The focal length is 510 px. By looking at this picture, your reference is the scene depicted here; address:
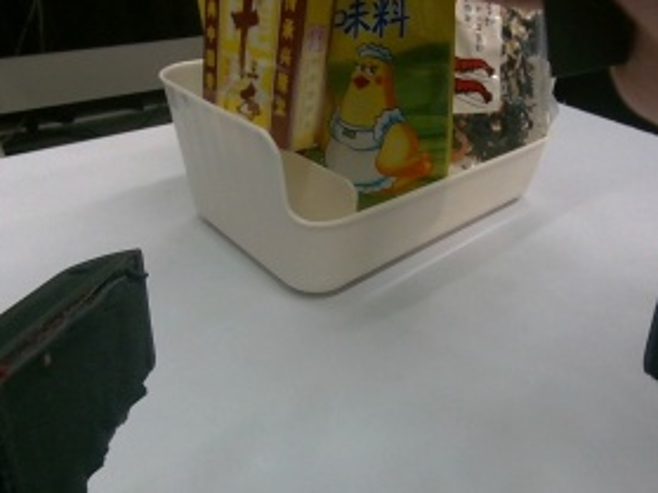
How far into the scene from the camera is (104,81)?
5.320 ft

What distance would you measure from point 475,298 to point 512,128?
0.420 ft

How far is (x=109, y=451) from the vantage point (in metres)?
0.193

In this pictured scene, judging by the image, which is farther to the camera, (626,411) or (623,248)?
(623,248)

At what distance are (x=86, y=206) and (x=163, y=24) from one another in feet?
5.770

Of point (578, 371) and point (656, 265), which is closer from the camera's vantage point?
point (578, 371)

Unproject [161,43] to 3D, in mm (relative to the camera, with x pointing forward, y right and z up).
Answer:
(1654, -532, 647)

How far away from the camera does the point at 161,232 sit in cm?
32.0

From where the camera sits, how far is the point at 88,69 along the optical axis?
157.3 centimetres

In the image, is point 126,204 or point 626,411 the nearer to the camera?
point 626,411

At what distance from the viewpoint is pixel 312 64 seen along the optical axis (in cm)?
25.0

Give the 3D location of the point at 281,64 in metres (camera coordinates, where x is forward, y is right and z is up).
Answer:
(0.245, -0.022, 0.086)

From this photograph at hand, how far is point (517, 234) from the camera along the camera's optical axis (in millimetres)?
331

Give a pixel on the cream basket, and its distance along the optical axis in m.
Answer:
(324, 225), 0.237 m

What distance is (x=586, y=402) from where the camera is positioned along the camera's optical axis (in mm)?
218

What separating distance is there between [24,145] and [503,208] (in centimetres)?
192.7

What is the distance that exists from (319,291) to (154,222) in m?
0.129

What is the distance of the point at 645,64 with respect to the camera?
0.493 ft
